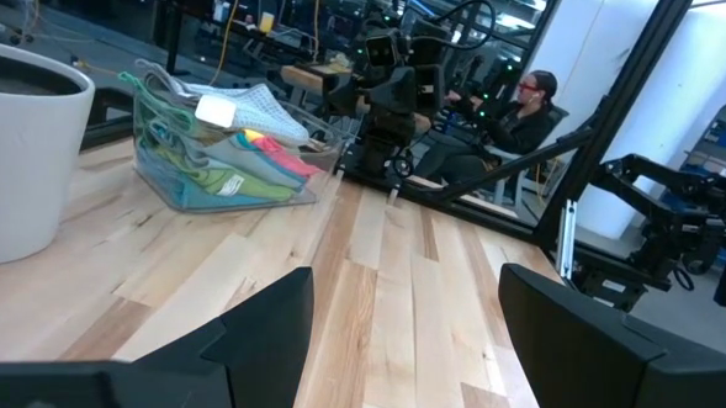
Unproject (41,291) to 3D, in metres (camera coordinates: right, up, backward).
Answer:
(-0.238, -0.065, -0.293)

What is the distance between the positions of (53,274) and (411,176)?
0.615 meters

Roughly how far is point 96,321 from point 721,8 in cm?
500.9

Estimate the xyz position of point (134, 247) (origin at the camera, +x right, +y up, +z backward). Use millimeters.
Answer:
(-214, -40, -374)

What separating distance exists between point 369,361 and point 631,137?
14.865 ft

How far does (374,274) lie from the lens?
476mm

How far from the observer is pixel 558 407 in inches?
3.05

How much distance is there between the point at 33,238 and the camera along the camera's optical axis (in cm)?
31.9

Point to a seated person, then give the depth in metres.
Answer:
(531,105), 2.762 metres

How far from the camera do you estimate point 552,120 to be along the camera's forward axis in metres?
2.776

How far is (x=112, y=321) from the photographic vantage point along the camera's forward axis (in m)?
0.291

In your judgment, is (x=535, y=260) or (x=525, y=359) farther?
(x=535, y=260)

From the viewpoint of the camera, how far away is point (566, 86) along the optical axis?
3.751m

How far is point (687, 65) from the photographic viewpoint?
3630mm

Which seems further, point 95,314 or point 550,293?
point 95,314

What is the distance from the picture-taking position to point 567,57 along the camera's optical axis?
145.81 inches

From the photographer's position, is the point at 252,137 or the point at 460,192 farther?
the point at 460,192

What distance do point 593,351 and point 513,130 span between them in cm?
296.8
